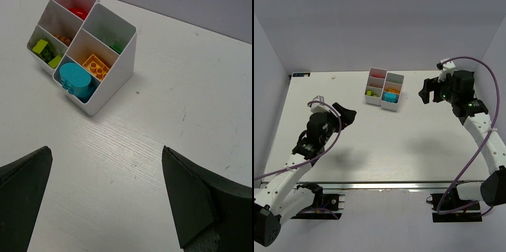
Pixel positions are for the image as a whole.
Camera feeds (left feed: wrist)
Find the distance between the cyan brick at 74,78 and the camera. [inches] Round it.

14

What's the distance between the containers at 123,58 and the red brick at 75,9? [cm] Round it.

18

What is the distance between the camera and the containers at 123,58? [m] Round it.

0.36

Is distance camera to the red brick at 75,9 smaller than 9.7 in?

No.

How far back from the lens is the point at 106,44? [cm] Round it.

45

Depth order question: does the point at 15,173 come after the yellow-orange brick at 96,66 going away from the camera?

No.

